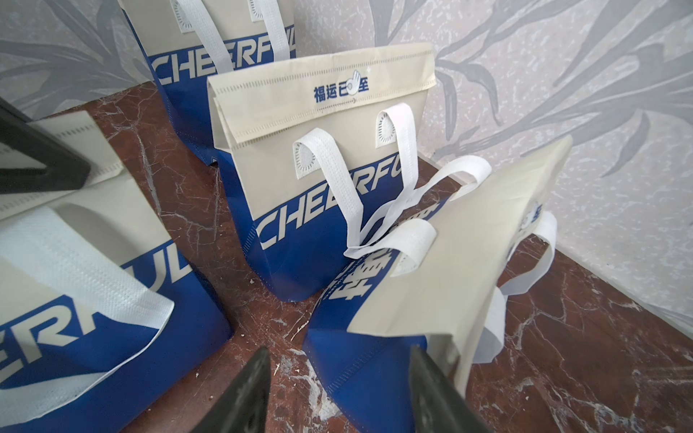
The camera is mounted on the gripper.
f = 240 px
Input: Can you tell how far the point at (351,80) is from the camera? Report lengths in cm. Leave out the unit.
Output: 18.1
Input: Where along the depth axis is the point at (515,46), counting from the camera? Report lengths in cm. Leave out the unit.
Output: 38.1
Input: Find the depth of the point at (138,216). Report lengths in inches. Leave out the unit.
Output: 6.1
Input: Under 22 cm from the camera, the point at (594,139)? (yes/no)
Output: No.
